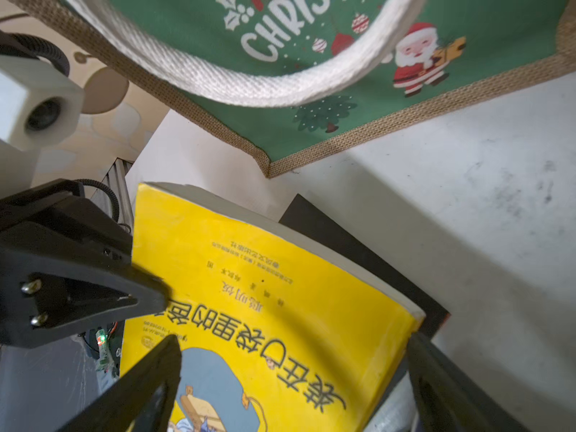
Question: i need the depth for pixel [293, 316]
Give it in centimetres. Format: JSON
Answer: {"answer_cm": 12.3}

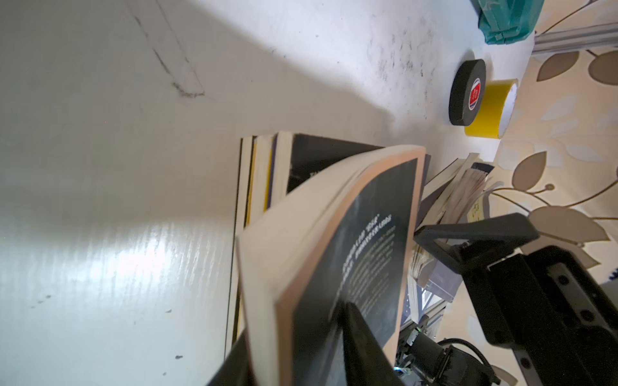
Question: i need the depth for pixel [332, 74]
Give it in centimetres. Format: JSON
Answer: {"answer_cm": 16.6}

